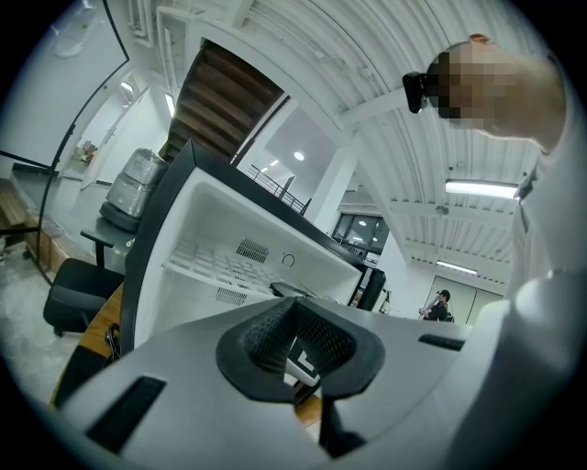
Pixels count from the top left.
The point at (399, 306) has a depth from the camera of 4.2m.
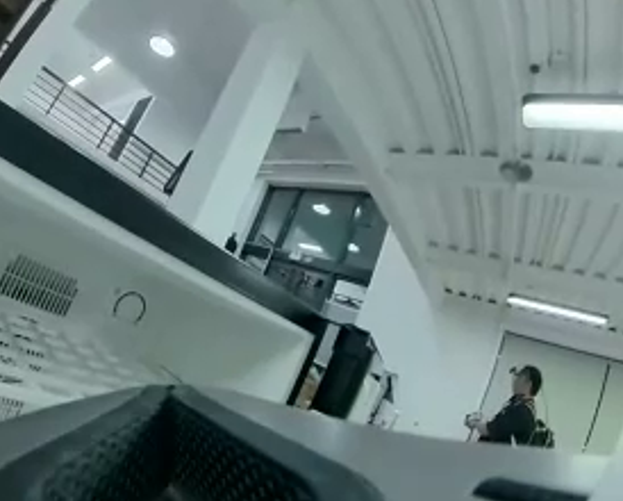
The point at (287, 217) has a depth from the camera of 5.8m.
